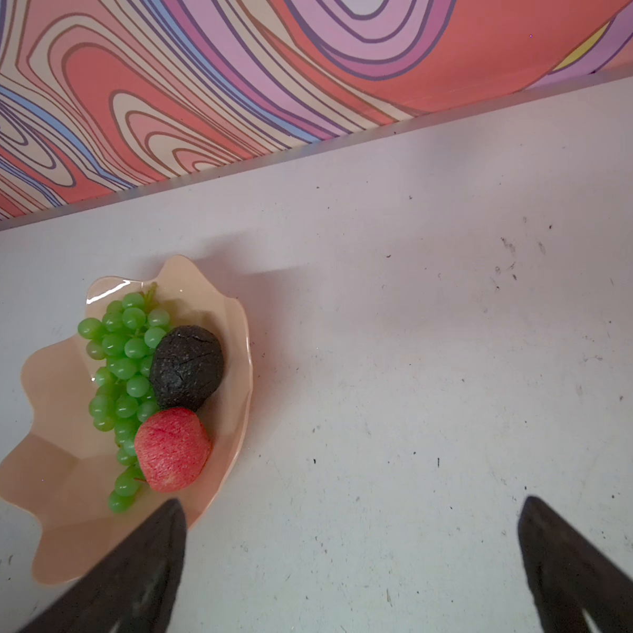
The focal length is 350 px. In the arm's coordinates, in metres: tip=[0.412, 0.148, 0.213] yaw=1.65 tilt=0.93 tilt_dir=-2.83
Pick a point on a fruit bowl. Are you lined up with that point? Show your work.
Fruit bowl: at (55, 478)
Where the gripper would land, going straight down: (421, 497)
Error right in the picture ≈ -0.320 m
Error up in the picture ≈ 0.015 m
Picture right, in the arm's axes = (cos(yaw), sin(yaw)) = (cos(1.65), sin(1.65)) = (-0.079, 0.997)
Picture up, in the arm's axes = (-sin(yaw), cos(yaw)) = (-0.997, -0.079)
Move = error right × picture right + error up × picture up = -0.320 × (-0.079, 0.997) + 0.015 × (-0.997, -0.079) = (0.010, -0.320) m
Target = tip + move = (0.412, 0.148) + (0.010, -0.320) = (0.422, -0.172) m
Length of the move = √(0.010² + (-0.320)²) = 0.320 m
Lined up (within 0.02 m)? 0.320 ≥ 0.02, so no
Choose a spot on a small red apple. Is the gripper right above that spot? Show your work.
Small red apple: at (171, 440)
Where the gripper would land, going straight down: (421, 497)
Error right in the picture ≈ -0.182 m
Error up in the picture ≈ 0.038 m
Picture right, in the arm's axes = (cos(yaw), sin(yaw)) = (cos(1.65), sin(1.65)) = (-0.079, 0.997)
Picture up, in the arm's axes = (-sin(yaw), cos(yaw)) = (-0.997, -0.079)
Move = error right × picture right + error up × picture up = -0.182 × (-0.079, 0.997) + 0.038 × (-0.997, -0.079) = (-0.024, -0.184) m
Target = tip + move = (0.412, 0.148) + (-0.024, -0.184) = (0.388, -0.036) m
Length of the move = √((-0.024)² + (-0.184)²) = 0.186 m
Lined up (within 0.02 m)? 0.186 ≥ 0.02, so no
